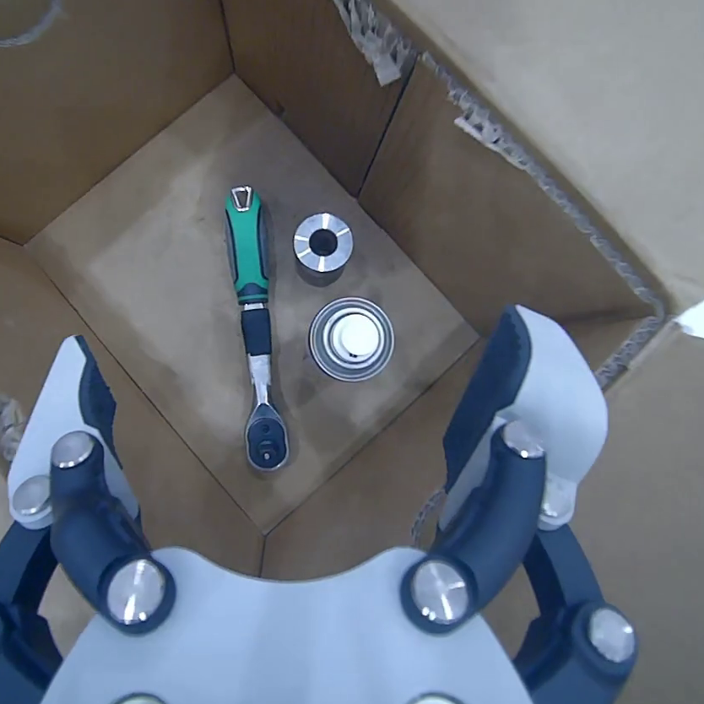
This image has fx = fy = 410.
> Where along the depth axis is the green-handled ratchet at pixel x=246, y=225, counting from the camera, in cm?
28.8
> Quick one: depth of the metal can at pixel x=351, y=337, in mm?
198
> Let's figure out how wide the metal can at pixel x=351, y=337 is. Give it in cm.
4.3
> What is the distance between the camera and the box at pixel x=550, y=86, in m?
0.149
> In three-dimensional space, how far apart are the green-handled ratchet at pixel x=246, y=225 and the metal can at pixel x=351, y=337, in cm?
12.9
